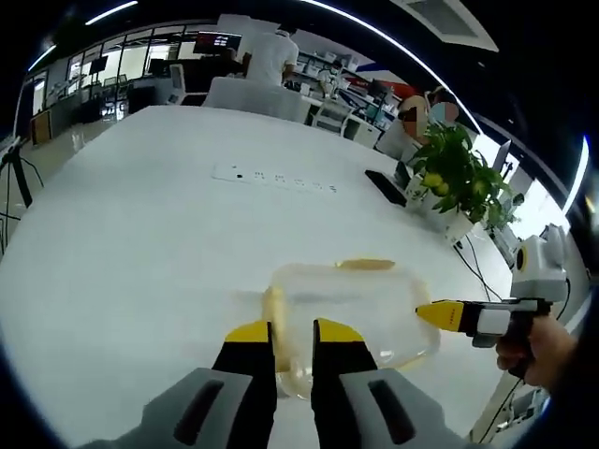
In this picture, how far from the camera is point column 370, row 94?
321.6 cm
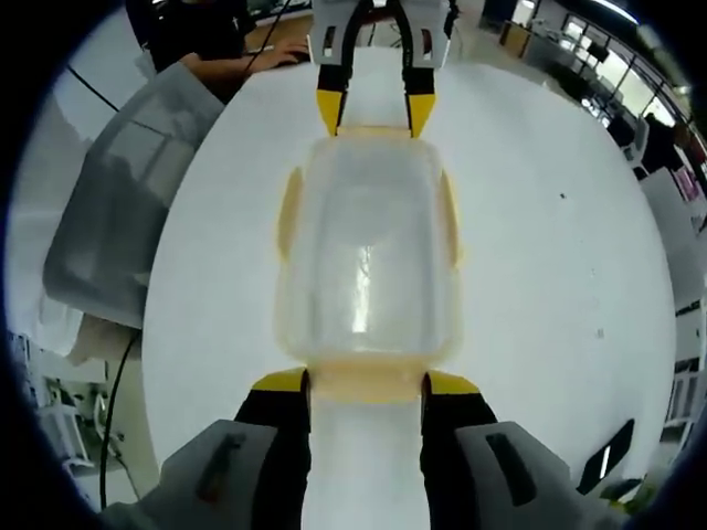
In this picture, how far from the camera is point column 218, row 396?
17.6 cm
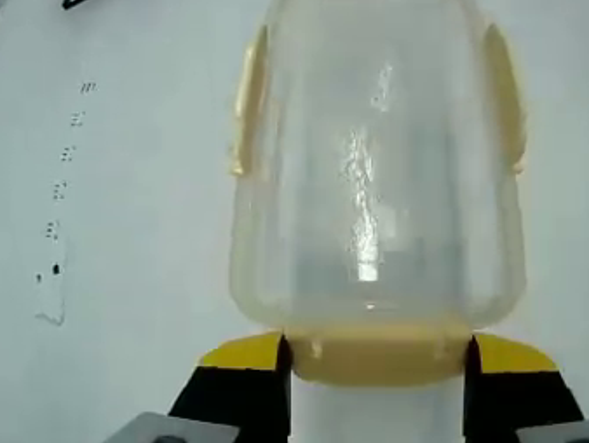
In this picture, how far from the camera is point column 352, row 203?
18.9 cm
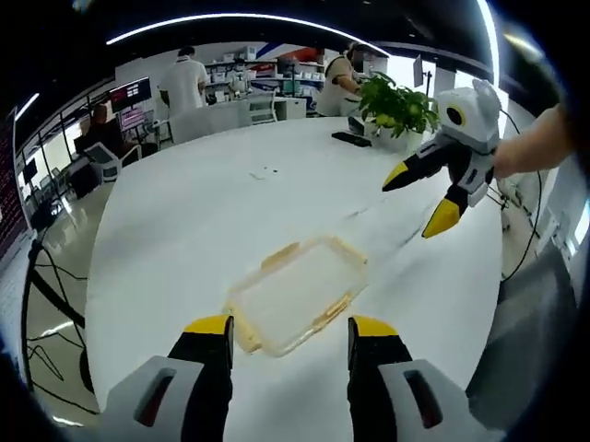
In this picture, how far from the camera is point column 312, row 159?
54.9 cm
